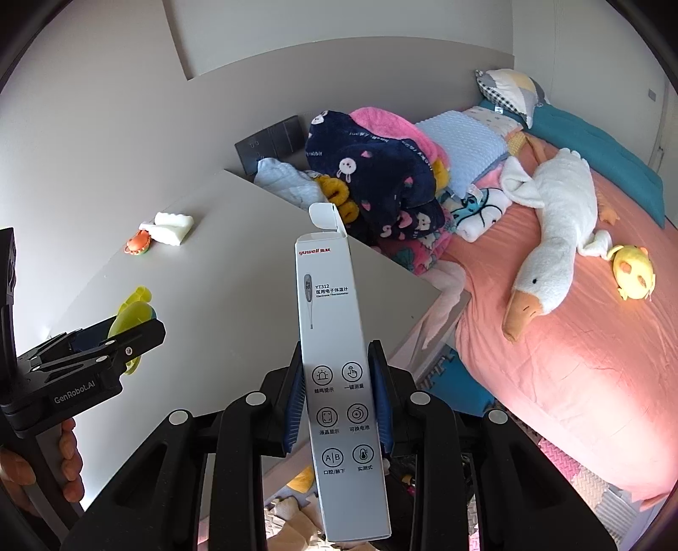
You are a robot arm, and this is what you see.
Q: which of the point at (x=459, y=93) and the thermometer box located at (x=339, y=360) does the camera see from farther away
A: The point at (x=459, y=93)
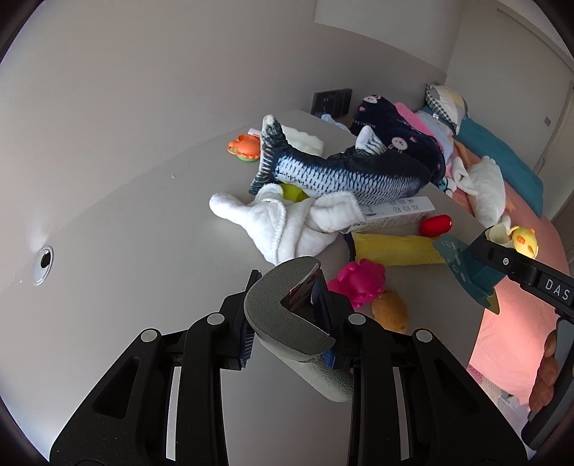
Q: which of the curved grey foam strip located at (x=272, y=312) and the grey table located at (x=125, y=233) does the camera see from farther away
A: The grey table
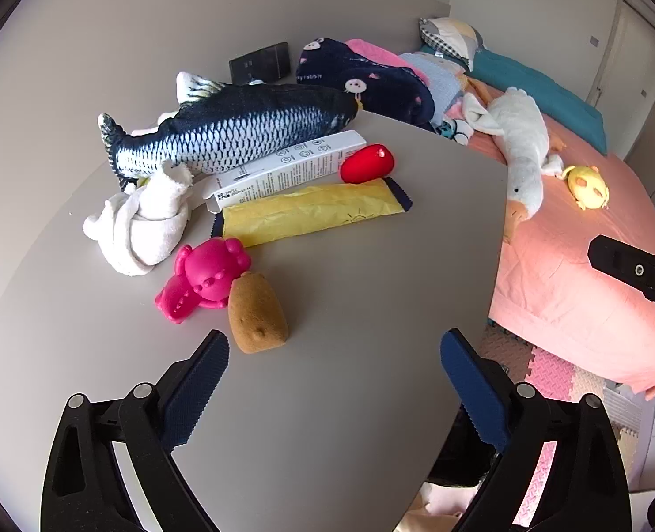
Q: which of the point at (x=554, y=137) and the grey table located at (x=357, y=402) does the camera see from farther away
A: The point at (x=554, y=137)
